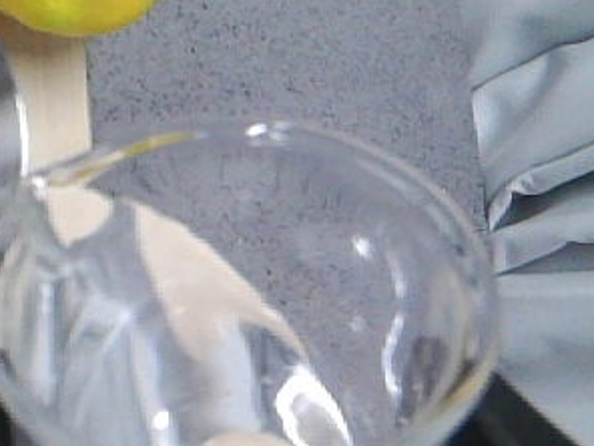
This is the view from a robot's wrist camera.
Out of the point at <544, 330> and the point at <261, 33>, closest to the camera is the point at <261, 33>.
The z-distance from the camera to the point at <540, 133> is 56.9 centimetres.
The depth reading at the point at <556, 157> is 55.9 centimetres.
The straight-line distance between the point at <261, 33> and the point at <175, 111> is 7.4 centimetres.
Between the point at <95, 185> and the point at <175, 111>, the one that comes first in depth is the point at <95, 185>.
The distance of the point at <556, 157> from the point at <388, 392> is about 45.0 centimetres.
